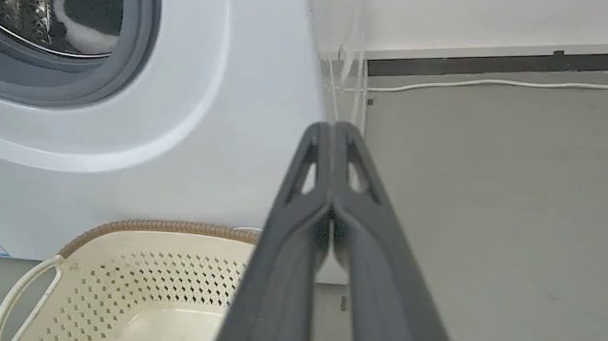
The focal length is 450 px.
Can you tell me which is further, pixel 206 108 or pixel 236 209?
pixel 236 209

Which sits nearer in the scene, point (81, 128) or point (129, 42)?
point (129, 42)

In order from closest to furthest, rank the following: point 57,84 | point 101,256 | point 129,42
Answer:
point 129,42
point 57,84
point 101,256

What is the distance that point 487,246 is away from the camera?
648 millimetres

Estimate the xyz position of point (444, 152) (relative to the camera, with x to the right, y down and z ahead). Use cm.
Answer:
(25.0, -3.4, 78.6)

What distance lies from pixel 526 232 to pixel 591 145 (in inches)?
9.27

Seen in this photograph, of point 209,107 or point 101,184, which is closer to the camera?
point 209,107

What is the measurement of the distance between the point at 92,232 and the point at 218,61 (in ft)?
0.99

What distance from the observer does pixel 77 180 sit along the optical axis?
1.771 ft

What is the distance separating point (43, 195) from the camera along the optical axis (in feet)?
1.90

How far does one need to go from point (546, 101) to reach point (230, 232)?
0.66 m

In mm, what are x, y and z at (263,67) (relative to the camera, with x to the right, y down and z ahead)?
(-36, -90, 378)

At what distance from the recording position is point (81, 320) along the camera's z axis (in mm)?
580

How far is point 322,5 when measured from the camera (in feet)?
1.23

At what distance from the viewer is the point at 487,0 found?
0.80 metres

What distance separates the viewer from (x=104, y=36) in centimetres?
58.3

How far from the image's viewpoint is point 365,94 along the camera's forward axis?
910mm

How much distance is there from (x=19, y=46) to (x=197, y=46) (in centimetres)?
29.4

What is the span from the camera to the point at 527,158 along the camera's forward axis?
0.75 m

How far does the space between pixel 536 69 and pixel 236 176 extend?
0.71 metres

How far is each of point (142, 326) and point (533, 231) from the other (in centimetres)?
56.6

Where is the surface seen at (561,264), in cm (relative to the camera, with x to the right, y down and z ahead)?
(35.1, 12.8, 61.0)

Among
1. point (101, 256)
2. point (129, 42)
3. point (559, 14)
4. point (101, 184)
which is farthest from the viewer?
point (559, 14)
